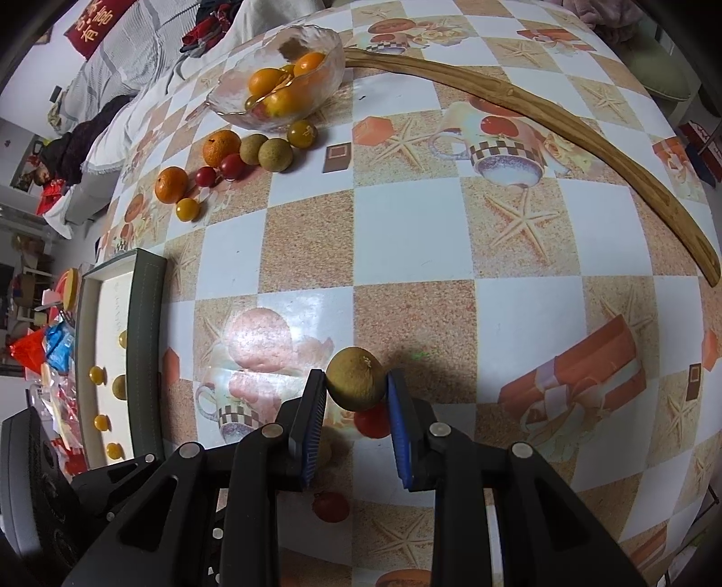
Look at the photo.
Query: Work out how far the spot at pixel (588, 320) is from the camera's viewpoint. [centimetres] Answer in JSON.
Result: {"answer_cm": 11.0}
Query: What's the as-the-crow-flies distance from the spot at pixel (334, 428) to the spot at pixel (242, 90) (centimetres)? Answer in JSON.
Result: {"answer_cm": 29.9}
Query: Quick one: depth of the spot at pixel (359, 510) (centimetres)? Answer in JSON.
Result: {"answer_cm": 13.4}
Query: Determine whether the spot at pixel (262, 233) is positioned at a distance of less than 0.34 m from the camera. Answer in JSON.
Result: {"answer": true}
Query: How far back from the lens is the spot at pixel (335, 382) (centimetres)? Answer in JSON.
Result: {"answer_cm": 11.0}
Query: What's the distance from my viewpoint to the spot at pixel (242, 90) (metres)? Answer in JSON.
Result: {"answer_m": 0.191}
